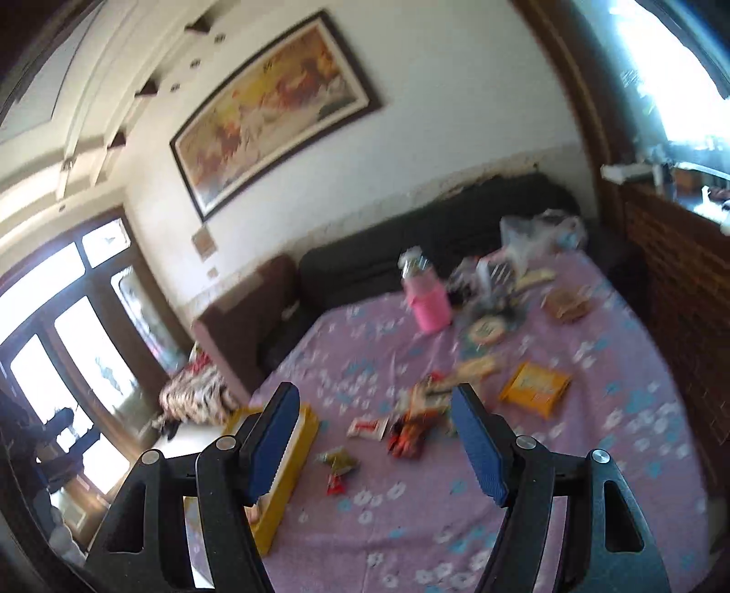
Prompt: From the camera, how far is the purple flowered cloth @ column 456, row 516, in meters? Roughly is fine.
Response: Around 0.27 meters.

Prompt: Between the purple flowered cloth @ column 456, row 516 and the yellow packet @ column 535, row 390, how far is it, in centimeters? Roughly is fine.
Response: Around 21 centimeters.

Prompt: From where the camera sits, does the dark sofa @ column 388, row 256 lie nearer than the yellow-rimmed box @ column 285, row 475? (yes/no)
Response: No.

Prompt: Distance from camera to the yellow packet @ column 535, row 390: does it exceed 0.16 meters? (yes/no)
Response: Yes.

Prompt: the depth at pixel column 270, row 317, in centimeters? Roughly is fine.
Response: Around 184 centimeters.

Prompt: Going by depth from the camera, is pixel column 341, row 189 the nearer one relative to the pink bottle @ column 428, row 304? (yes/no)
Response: No.

